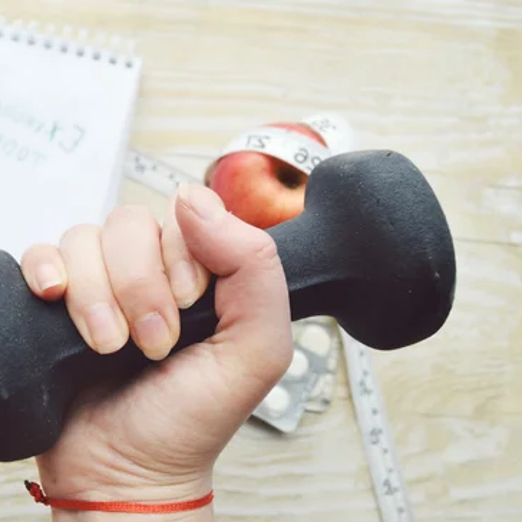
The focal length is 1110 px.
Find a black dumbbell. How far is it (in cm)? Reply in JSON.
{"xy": [321, 258], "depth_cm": 41.1}
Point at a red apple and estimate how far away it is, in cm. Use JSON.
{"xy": [261, 184], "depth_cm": 52.6}
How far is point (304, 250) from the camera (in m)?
0.412
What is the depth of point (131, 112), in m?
0.555
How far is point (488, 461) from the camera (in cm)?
53.8
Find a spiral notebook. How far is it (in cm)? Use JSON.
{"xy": [0, 148], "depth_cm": 55.2}
